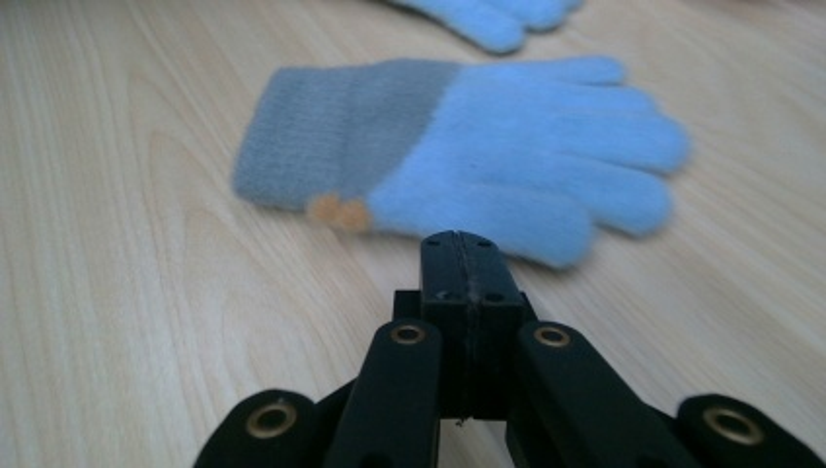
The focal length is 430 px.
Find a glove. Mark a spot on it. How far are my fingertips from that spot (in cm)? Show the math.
Where the fingertips would meet: pixel (445, 258), depth: about 11.2 cm
Glove: pixel (515, 153), depth: about 12.9 cm
Forward = object depth - fingertip depth = 12.9 - 11.2 = 1.7 cm
Right of the fingertips: about 2.2 cm
Down from the fingertips: about -3.1 cm
Distance = sqrt(forward^2 + right^2 + down^2) = sqrt(1.7^2 + 2.2^2 + (-3.1)^2) = 4.2 cm
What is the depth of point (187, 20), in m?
0.195
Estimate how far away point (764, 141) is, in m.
0.136
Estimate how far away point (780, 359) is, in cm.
10.4
